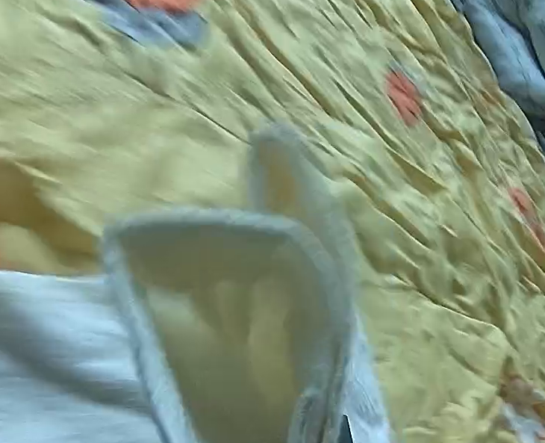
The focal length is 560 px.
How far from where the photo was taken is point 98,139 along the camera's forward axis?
0.230 m

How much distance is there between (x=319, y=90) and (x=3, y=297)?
0.261 metres

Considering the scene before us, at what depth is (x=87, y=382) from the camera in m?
0.172

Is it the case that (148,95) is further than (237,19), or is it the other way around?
(237,19)

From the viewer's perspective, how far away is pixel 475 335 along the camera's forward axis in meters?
0.343

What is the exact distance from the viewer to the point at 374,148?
368 millimetres

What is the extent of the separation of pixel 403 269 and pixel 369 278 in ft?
0.097

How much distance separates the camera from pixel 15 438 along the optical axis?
14.9 centimetres

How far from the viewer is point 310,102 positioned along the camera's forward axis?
1.152 feet

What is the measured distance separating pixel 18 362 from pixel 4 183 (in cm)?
6.7

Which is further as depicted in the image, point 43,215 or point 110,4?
point 110,4

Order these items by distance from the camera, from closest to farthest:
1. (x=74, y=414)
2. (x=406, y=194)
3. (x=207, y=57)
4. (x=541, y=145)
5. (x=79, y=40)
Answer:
(x=74, y=414), (x=79, y=40), (x=207, y=57), (x=406, y=194), (x=541, y=145)

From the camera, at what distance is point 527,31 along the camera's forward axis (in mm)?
881

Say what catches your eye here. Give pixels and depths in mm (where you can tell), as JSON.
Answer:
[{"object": "cream pants", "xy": [245, 333]}, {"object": "yellow bed", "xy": [21, 42], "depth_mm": 230}]

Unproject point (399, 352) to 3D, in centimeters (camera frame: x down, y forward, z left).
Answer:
(6.9, 28.7, -6.7)

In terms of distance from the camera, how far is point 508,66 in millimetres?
816

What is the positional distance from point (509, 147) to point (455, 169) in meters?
0.186

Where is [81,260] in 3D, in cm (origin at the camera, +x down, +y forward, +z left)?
(1.3, 19.8, 7.1)
